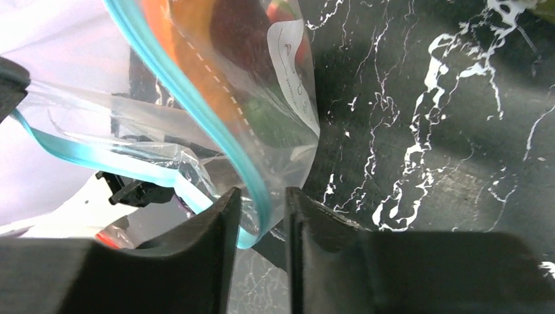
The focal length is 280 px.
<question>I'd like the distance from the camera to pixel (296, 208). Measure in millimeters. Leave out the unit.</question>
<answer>107</answer>
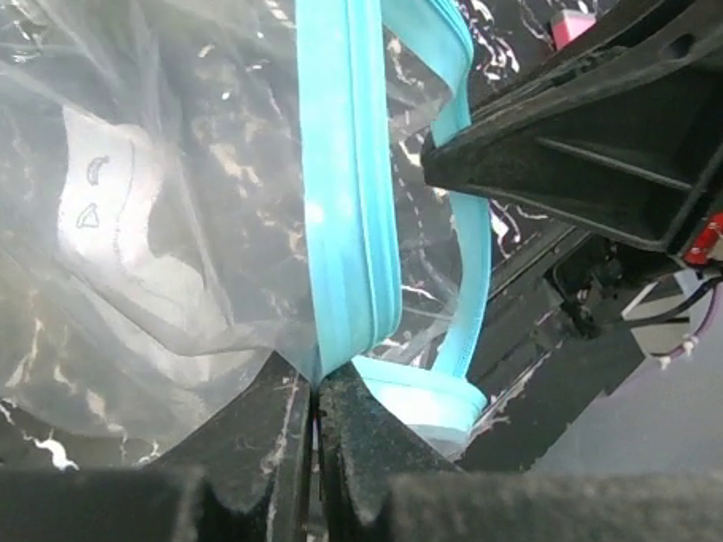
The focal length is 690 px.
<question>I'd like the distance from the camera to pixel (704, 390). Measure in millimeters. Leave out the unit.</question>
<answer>652</answer>
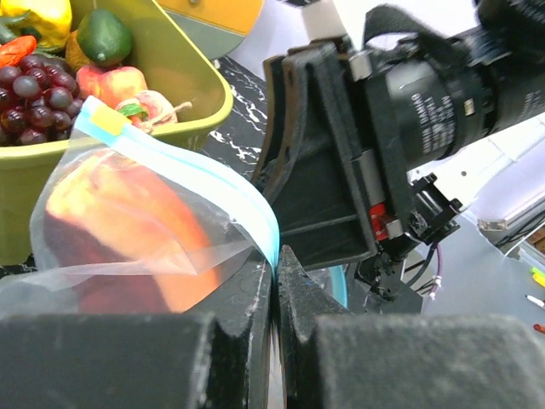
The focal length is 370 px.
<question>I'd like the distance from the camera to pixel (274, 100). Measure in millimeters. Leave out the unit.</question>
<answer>197</answer>
